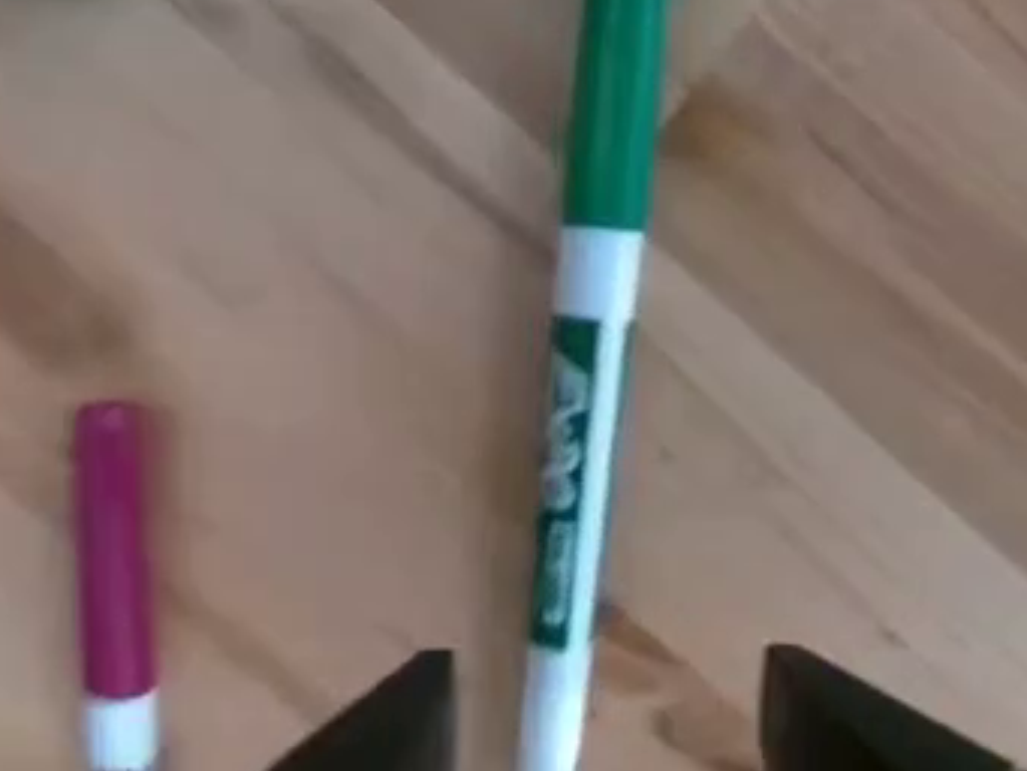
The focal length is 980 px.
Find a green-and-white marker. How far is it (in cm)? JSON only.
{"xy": [570, 519], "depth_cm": 14.0}
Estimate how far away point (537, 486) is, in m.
0.15
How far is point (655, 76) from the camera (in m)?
0.12
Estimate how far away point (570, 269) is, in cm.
13.1
